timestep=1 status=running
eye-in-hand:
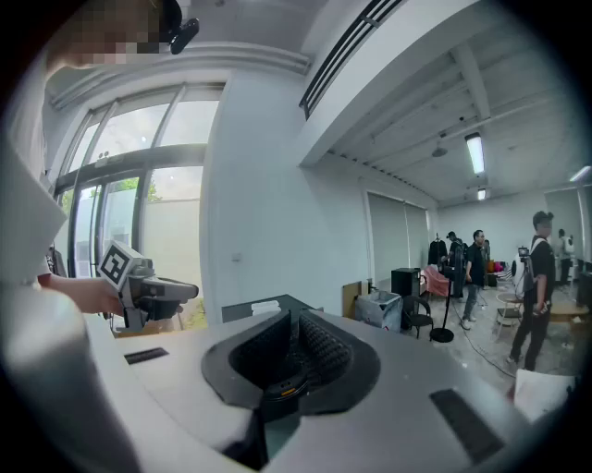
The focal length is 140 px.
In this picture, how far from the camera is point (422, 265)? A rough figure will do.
Looking through the camera, point (422, 265) is about 3.5 m away.
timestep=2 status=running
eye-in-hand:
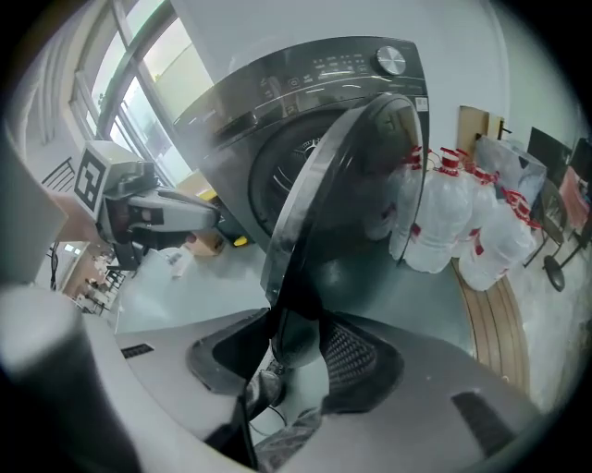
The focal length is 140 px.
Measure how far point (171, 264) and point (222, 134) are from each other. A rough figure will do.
The estimated distance from point (222, 134) to point (171, 264) is 1.7 m.
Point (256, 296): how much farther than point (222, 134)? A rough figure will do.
From the viewpoint, point (256, 296) is farther than point (222, 134) by approximately 0.5 m.
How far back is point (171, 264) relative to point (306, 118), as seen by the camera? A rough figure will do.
The additional distance from the camera to point (171, 264), beyond point (306, 118), is 1.1 m.
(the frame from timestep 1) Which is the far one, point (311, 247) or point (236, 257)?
Of the two, point (311, 247) and point (236, 257), the farther is point (311, 247).
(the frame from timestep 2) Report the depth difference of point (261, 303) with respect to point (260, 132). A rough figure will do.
Seen from the camera, point (261, 303) lies further off than point (260, 132) by about 0.5 m.
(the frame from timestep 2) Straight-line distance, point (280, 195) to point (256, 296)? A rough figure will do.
Between point (280, 195) and point (256, 296), the distance is 0.7 m.
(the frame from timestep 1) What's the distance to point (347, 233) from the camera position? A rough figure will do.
In camera coordinates, point (347, 233) has a depth of 2.0 m.
